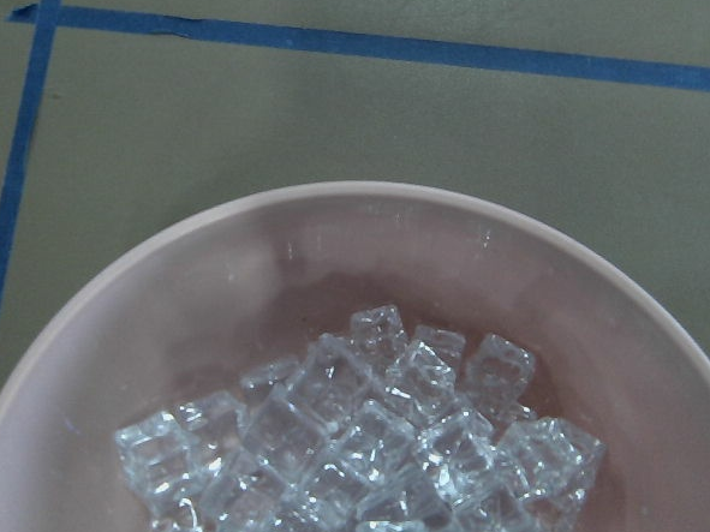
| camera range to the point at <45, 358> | 5.5 inches |
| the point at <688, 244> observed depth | 8.9 inches |
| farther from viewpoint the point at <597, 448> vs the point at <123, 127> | the point at <123, 127> |
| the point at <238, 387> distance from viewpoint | 8.1 inches |
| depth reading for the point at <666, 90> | 9.1 inches |
